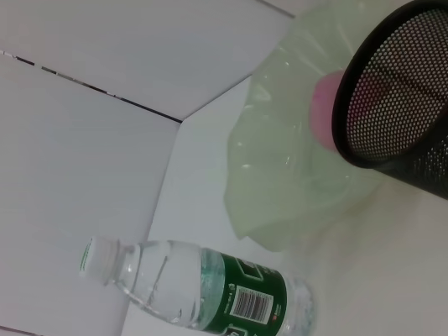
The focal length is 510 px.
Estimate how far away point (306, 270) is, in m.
0.418
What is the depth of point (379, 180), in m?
0.359
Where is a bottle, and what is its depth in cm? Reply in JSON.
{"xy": [195, 287], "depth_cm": 35.8}
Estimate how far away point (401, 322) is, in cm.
31.1
